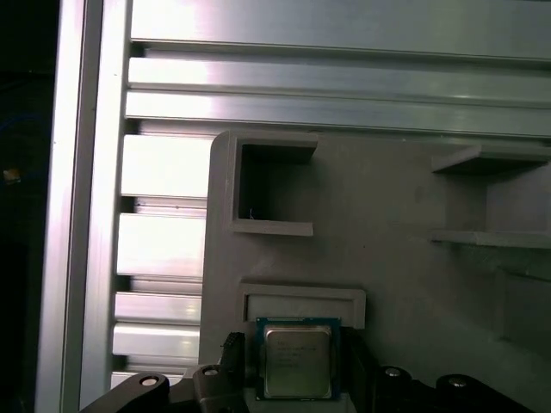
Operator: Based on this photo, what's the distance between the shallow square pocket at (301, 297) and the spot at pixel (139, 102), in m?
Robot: About 0.126 metres
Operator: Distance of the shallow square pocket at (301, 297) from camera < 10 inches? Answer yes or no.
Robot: Yes
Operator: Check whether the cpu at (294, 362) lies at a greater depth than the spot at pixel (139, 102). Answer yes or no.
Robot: No
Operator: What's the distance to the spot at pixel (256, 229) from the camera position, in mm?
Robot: About 124 millimetres
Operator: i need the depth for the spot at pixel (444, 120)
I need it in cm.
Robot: About 17.2 centimetres
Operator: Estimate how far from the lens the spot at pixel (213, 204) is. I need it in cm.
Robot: About 16.4 centimetres
